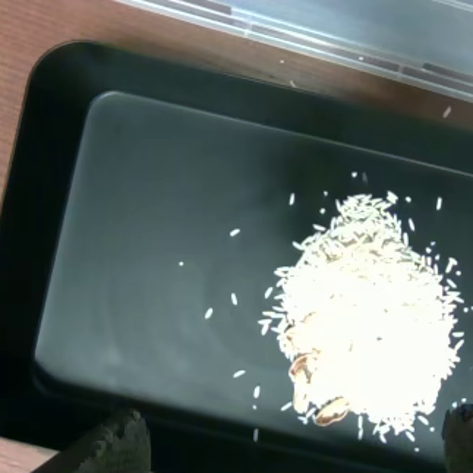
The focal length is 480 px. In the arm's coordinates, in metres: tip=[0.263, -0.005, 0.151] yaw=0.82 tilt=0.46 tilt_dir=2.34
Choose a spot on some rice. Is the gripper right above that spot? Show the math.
Rice: at (365, 308)
Spot straight below the gripper: (282, 329)
Gap right in the picture: about 0.044 m
Gap up in the picture: about 0.012 m
Picture right, in the arm's axes = (cos(yaw), sin(yaw)) = (cos(0.82), sin(0.82)) = (0.682, 0.731)
Picture up, in the arm's axes = (-sin(yaw), cos(yaw)) = (-0.731, 0.682)
Move = gap right * picture right + gap up * picture up = 0.044 * (0.682, 0.731) + 0.012 * (-0.731, 0.682) = (0.021, 0.040) m
Target = tip + move = (0.263, -0.005) + (0.021, 0.040) = (0.284, 0.035) m
Distance to move = sqrt(0.021^2 + 0.040^2) = 0.045 m
Lined up (within 0.02 m)? 0.045 >= 0.02, so no
